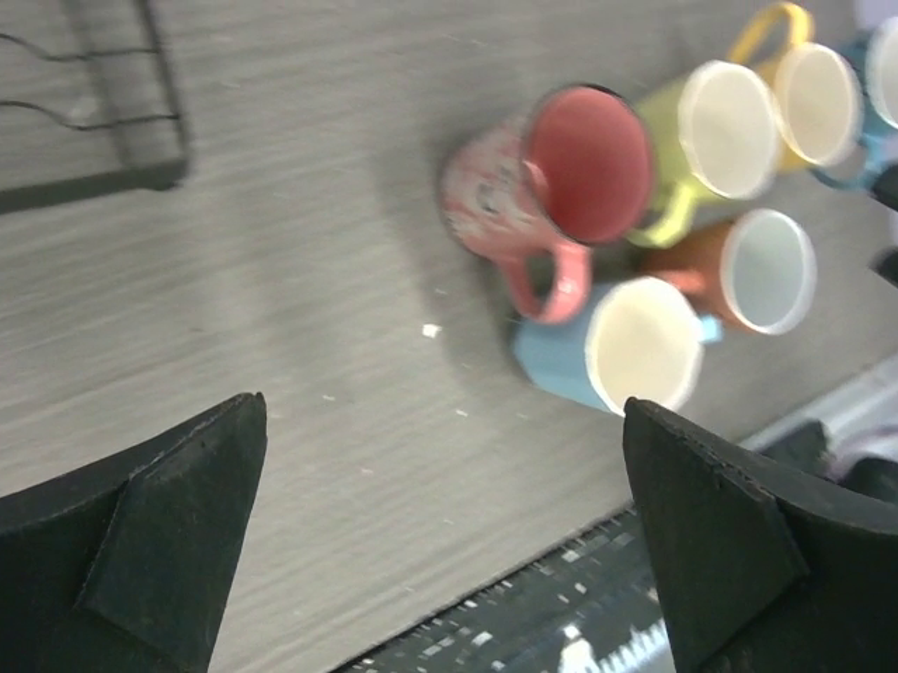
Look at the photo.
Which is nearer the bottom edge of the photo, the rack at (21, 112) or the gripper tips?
the gripper tips

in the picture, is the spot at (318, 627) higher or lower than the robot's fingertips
lower

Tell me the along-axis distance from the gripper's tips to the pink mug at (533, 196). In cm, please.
17.6

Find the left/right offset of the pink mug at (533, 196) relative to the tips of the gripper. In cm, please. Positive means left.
-4.4

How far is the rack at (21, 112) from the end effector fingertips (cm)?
31.7

